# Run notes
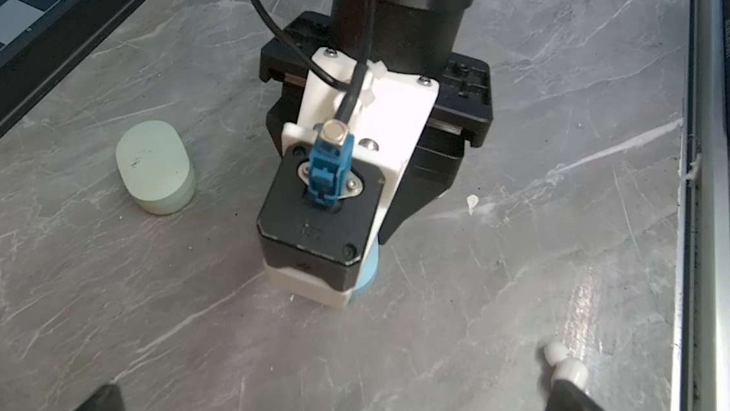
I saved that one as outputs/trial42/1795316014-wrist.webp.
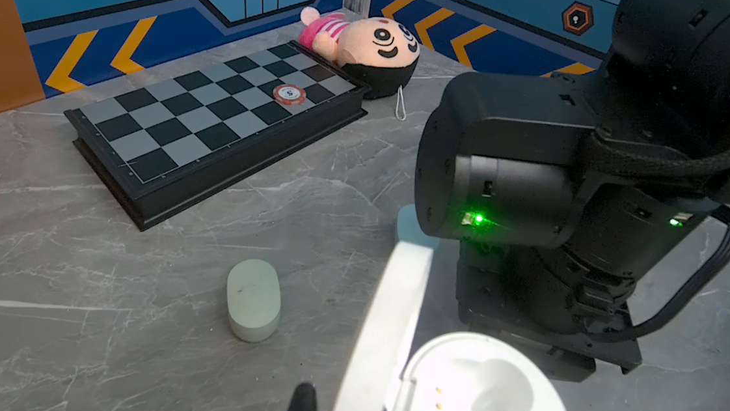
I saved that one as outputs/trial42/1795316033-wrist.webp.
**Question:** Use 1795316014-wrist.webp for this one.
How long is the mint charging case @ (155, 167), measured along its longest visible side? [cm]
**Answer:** around 6.2 centimetres

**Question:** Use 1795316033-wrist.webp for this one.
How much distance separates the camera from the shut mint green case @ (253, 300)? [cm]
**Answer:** 33.1 centimetres or so.

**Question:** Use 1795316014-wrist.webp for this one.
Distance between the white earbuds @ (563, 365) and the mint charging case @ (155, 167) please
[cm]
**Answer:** It's about 24.9 centimetres.

